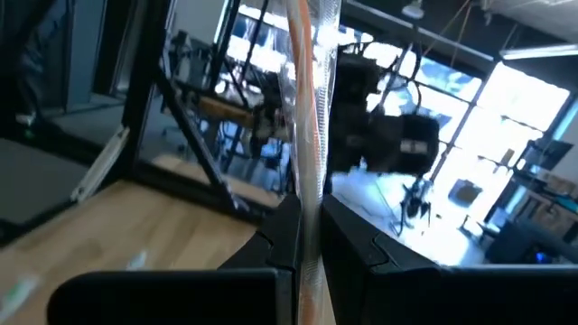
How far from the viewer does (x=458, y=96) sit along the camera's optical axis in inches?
141.28

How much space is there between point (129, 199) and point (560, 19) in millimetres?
4559

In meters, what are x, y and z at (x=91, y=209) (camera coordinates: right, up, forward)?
(-0.316, -0.081, 0.470)

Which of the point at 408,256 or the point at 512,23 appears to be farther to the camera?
the point at 512,23

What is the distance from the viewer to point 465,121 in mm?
3648

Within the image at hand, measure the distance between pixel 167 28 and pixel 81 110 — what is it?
3182 mm

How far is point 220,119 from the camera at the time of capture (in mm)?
1591

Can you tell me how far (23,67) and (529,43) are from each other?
456.1cm

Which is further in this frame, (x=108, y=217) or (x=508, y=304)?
(x=108, y=217)

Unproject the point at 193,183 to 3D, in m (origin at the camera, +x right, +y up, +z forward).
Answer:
(-0.202, -0.052, 0.634)

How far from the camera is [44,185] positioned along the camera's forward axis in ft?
1.587

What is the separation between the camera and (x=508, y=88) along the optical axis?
3550mm

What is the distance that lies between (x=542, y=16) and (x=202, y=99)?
154.15 inches

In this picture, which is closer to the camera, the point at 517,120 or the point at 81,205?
the point at 81,205

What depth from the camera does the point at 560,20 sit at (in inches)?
126.95

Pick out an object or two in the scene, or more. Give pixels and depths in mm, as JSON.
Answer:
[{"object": "handle", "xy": [307, 193], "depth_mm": 100}, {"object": "orange toothbrush", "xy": [306, 108], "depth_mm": 108}]

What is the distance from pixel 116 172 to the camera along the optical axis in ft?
1.838

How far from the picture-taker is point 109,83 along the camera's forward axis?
348.3 centimetres
